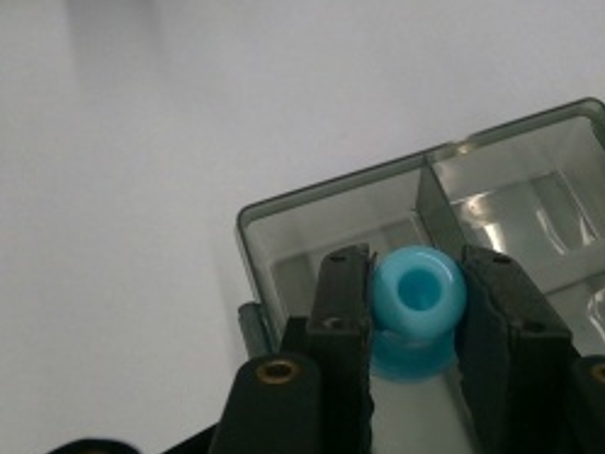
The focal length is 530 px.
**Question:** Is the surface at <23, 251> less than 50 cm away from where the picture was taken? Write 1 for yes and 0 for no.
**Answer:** 1

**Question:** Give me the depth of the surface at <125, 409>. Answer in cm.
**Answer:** approx. 19.0 cm

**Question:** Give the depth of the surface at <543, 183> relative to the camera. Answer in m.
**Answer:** approx. 0.206 m

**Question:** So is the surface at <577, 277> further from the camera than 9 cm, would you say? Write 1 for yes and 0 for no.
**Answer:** 1

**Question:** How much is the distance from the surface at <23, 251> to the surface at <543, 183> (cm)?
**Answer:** approx. 21.1 cm

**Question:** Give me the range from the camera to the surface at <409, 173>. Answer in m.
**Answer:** approx. 0.179 m

